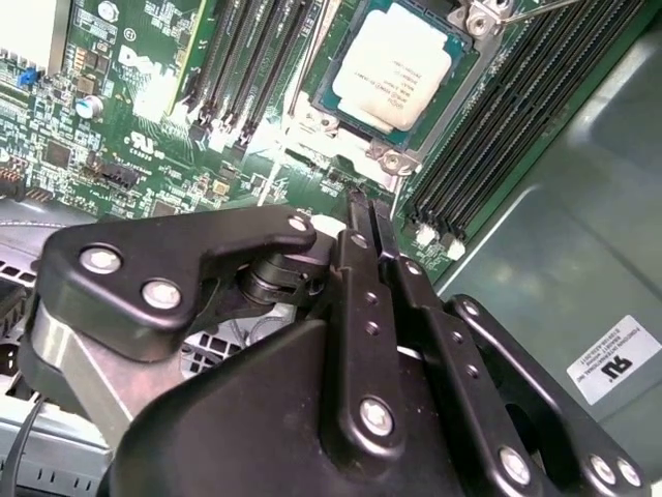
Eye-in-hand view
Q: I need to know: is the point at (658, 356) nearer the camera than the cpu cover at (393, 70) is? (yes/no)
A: yes
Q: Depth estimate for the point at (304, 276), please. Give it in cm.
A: 11.4 centimeters
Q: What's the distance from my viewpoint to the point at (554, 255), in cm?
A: 17.9 centimeters
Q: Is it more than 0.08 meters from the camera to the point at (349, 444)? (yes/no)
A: no
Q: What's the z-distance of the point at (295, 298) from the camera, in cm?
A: 11.6 centimeters
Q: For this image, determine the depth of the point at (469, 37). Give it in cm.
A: 17.7 centimeters
